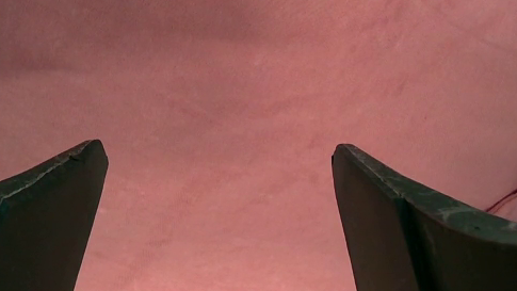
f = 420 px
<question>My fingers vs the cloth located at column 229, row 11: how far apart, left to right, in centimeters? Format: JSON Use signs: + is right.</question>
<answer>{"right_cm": 0.4}</answer>
